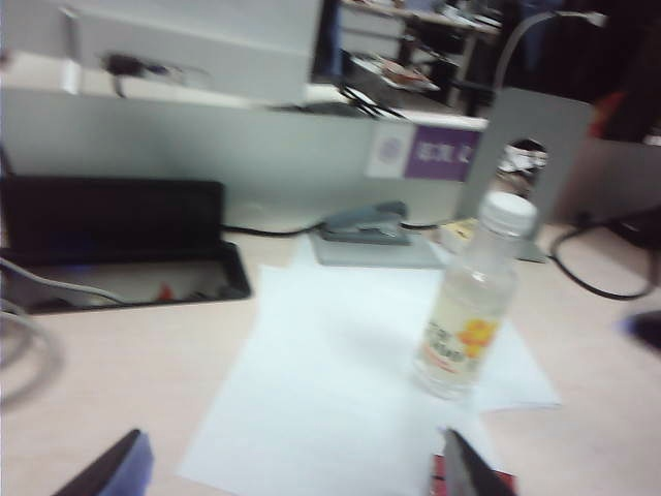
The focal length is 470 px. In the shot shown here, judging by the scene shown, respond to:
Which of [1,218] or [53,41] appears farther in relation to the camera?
[53,41]

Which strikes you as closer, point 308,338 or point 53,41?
point 308,338

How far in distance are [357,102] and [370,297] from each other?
55.8cm

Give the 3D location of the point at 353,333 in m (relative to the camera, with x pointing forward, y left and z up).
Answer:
(0.512, -0.016, -0.092)

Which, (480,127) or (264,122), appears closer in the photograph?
(264,122)

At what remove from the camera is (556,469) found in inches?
16.35

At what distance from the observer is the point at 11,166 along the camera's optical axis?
19.96 inches

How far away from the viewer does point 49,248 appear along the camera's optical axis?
0.522 metres

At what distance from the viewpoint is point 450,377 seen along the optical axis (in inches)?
17.24

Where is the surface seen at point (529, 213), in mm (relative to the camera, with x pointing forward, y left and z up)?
(371, -150, 28)

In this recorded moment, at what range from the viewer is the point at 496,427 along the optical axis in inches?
17.42

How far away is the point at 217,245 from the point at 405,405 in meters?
0.308

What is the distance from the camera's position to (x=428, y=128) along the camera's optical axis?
65.4cm

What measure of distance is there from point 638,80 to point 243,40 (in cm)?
71.4

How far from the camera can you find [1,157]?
1.583 feet

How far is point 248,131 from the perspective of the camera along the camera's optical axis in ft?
1.901

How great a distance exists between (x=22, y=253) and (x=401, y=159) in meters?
0.478

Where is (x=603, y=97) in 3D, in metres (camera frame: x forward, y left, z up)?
(0.913, -0.512, 0.294)

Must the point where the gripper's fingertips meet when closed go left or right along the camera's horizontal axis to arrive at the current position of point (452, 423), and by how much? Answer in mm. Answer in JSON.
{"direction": "right", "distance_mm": 114}

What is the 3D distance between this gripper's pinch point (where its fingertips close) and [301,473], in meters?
0.304

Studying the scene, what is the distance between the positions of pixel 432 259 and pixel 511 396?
239mm

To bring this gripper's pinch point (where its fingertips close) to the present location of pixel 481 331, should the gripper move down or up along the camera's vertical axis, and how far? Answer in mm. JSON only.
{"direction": "down", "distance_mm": 33}

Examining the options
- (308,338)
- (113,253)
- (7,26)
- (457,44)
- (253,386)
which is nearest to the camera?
(253,386)

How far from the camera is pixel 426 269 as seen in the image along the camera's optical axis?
2.136ft

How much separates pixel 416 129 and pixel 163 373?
445 millimetres

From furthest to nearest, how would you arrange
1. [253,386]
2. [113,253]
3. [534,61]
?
[534,61] > [113,253] > [253,386]

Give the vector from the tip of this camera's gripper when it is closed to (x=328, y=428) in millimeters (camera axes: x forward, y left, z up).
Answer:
(310, 0, -116)
